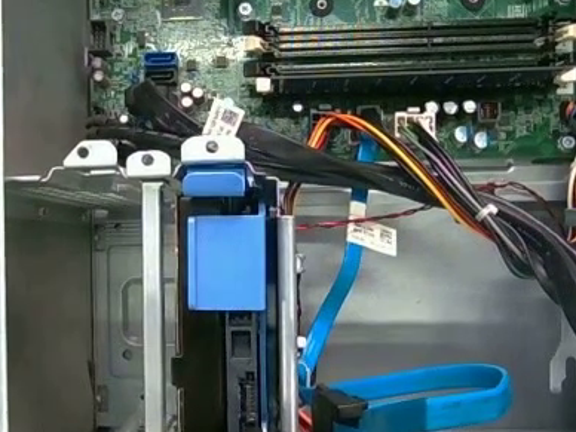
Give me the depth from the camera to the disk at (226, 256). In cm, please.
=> 16.1 cm.
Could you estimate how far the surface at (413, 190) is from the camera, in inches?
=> 10.1 in.
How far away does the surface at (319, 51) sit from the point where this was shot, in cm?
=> 30.3 cm.
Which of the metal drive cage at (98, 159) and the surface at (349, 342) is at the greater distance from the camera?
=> The surface at (349, 342).
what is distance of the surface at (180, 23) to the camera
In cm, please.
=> 30.6 cm.
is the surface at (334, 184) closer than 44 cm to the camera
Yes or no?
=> Yes.
